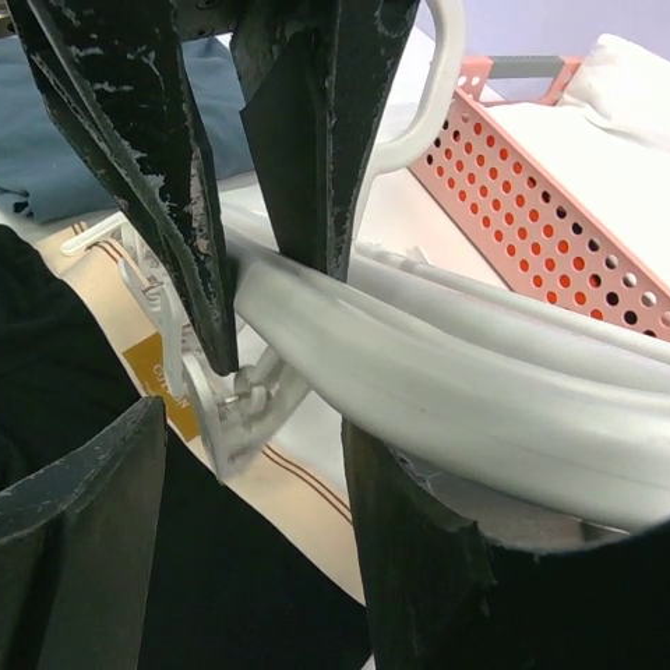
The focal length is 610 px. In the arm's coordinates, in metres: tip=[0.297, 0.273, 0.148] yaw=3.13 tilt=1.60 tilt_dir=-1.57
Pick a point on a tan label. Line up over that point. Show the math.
Tan label: pixel (144, 355)
Spot straight below the gripper: (251, 405)
Gap right in the image ≈ -0.028 m
Gap up in the image ≈ 0.110 m
Image right, in the arm's axes = (cos(yaw), sin(yaw)) = (cos(3.13), sin(3.13)) = (-1.000, 0.012)
Image up, in the arm's axes = (-sin(yaw), cos(yaw)) = (-0.012, -1.000)
Move = gap right × image right + gap up × image up = -0.028 × (-1.000, 0.012) + 0.110 × (-0.012, -1.000) = (0.027, -0.110) m
Goal = tip + move = (0.297, 0.273) + (0.027, -0.110) = (0.324, 0.163) m
Distance to move = √(0.027² + (-0.110)²) = 0.113 m
Already lined up (within 0.02 m)? 0.113 ≥ 0.02, so no
